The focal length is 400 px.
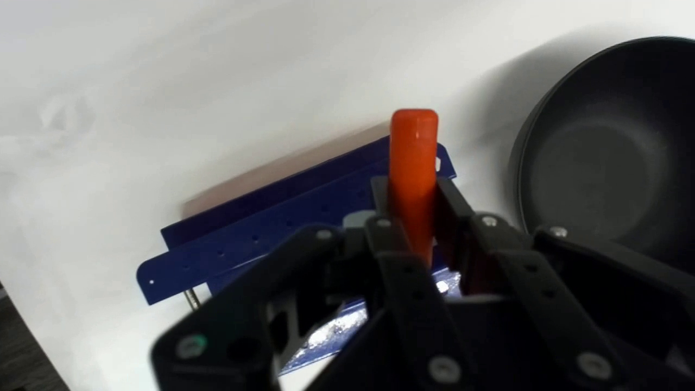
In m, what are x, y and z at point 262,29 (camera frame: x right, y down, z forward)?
(-0.061, -0.117, 0.277)

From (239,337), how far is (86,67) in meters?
0.28

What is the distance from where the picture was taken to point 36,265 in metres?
0.28

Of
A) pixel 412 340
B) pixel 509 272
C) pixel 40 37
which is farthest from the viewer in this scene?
pixel 40 37

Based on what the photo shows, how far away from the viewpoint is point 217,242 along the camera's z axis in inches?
9.20

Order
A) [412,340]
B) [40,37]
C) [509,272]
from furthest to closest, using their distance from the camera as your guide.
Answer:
[40,37] → [509,272] → [412,340]

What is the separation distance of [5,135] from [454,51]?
322 millimetres

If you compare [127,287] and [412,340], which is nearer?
[412,340]

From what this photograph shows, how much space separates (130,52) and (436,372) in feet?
0.97

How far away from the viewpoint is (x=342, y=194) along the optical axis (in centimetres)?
23.0

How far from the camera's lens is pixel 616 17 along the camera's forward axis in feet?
0.96

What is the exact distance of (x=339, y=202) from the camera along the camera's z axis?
9.05 inches

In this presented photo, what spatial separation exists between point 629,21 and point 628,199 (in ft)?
0.43

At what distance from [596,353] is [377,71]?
0.24m

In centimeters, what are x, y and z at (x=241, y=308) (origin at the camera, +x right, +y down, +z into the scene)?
(-2.5, 2.5, 9.1)

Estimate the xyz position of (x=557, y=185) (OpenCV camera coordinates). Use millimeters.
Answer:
(156, -9, 299)

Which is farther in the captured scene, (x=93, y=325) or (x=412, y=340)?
(x=93, y=325)

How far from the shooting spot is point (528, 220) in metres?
0.30

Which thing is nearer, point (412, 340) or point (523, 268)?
point (412, 340)

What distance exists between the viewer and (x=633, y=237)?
30.1 centimetres

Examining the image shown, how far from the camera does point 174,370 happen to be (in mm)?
75

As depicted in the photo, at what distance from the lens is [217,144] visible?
0.28 m

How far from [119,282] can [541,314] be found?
296 mm
